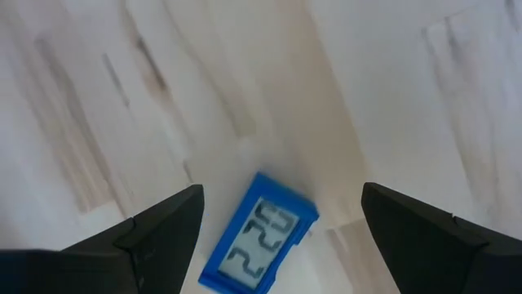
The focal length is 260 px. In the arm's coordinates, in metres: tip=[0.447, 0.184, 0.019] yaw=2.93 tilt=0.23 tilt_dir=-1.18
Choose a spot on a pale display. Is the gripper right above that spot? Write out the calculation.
Pale display: pixel (257, 244)
Spot straight below the gripper: (289, 177)
Offset right in the image ≈ -0.015 m
Offset up in the image ≈ -0.031 m
Image right, in the arm's axes = (cos(yaw), sin(yaw)) = (cos(2.93), sin(2.93)) = (-0.978, 0.210)
Image up, in the arm's axes = (-sin(yaw), cos(yaw)) = (-0.210, -0.978)
Move = offset right * image right + offset up * image up = -0.015 * (-0.978, 0.210) + (-0.031) * (-0.210, -0.978) = (0.021, 0.027) m
Goal = tip + move = (0.447, 0.184) + (0.021, 0.027) = (0.468, 0.211) m
Length of the move = sqrt(0.021^2 + 0.027^2) = 0.034 m
Lined up (within 0.02 m)? 0.034 >= 0.02, so no
